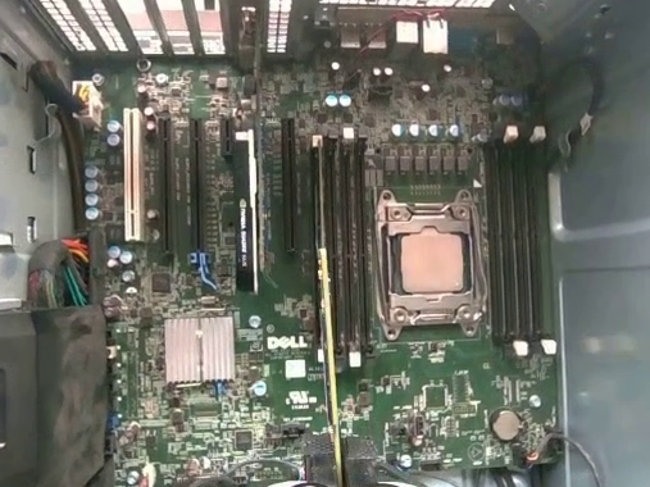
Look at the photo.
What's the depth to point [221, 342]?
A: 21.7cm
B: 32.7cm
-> B
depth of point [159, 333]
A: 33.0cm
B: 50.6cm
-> A
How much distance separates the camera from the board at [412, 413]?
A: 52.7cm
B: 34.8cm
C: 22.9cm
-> B
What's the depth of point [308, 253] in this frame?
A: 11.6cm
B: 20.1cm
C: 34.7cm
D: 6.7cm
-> C
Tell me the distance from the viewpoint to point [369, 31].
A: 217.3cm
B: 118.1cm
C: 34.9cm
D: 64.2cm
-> C
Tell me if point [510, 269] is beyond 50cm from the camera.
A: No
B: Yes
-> A
